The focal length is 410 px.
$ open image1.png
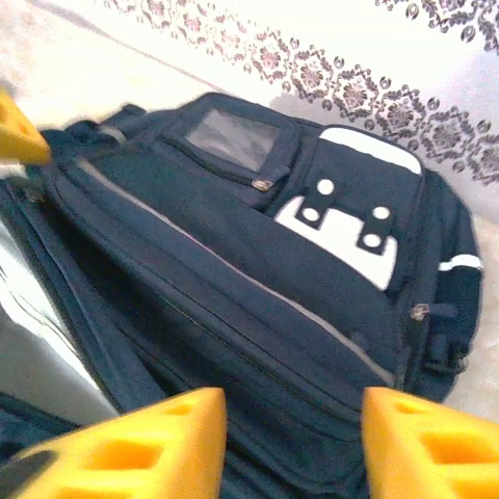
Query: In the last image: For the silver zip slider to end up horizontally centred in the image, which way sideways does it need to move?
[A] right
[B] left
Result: B
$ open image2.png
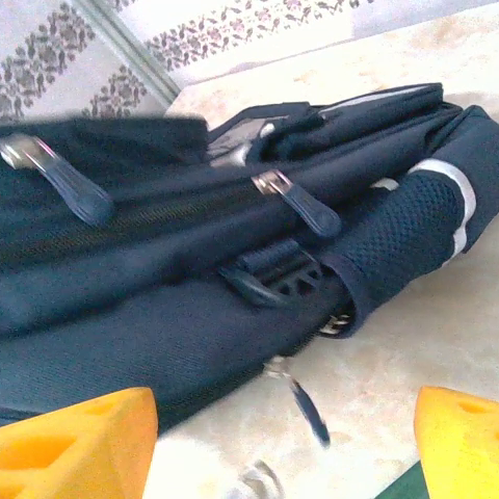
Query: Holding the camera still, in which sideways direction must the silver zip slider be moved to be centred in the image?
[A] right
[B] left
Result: A
